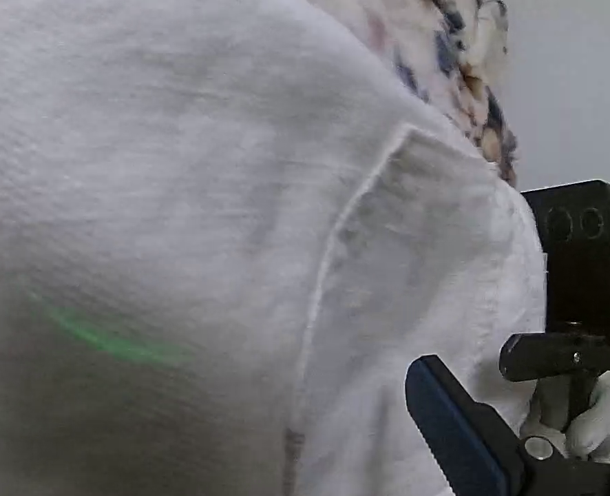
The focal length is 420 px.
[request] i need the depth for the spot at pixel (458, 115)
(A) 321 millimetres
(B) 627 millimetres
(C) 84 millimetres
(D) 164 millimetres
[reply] (A) 321 millimetres
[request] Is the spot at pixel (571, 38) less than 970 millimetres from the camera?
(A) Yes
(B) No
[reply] (A) Yes
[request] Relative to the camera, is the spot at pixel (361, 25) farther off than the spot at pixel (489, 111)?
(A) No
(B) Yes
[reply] (A) No
